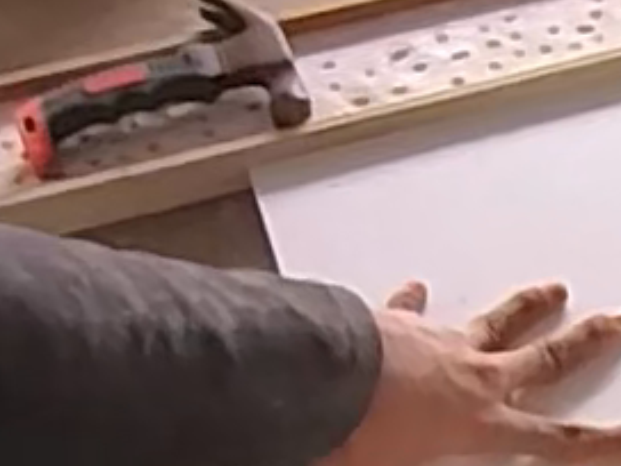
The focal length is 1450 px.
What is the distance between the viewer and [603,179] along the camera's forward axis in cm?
76.3

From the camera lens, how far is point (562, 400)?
674 millimetres

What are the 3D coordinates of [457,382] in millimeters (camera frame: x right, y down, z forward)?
(64, 65, 624)

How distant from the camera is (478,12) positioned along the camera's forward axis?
87.7 centimetres

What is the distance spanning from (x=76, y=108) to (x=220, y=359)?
0.348 m

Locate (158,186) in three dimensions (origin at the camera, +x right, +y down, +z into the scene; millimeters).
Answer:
(-82, -25, 809)

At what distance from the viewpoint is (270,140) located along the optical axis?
81.2 centimetres

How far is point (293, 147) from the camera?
2.666 ft

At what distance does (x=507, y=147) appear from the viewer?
79.5 centimetres

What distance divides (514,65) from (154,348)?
41.7cm

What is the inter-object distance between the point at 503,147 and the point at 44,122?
0.251 metres

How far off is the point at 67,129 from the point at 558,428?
0.343 m

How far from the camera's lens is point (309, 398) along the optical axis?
22.38 inches

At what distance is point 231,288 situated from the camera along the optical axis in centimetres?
55.5

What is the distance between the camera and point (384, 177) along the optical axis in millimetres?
799

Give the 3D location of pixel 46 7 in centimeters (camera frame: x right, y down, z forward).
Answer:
(-16.9, -14.5, 97.7)
